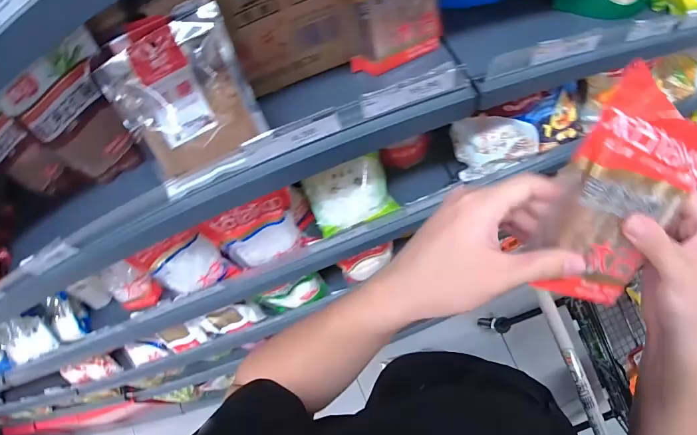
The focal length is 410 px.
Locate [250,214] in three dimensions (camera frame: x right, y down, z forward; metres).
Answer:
(-0.135, -0.003, 0.549)

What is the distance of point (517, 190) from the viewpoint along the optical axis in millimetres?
273

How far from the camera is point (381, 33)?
391 millimetres

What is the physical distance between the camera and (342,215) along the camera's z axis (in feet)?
2.091

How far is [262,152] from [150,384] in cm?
120.1

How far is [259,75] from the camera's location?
43.2 cm

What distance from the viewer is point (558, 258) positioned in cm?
26.2

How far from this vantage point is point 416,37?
0.412m

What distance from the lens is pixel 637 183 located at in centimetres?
22.9

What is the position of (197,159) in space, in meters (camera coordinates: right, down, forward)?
(-0.163, -0.059, 0.410)

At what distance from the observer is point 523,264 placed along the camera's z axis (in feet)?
0.876

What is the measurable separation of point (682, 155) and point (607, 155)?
61 mm

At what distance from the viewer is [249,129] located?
0.407m

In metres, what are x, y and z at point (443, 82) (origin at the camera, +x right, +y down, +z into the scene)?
(0.094, -0.139, 0.393)
